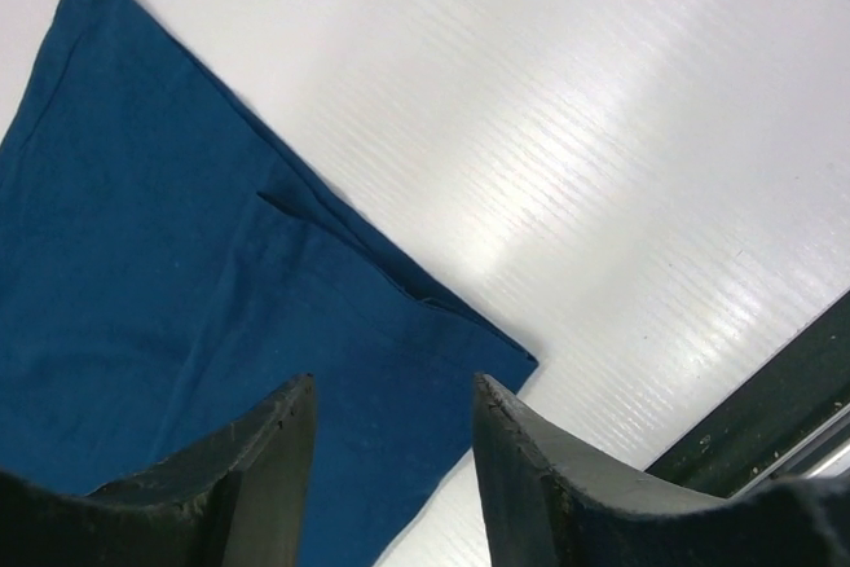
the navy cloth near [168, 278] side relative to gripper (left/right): left
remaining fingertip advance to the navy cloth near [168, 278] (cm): 11.8
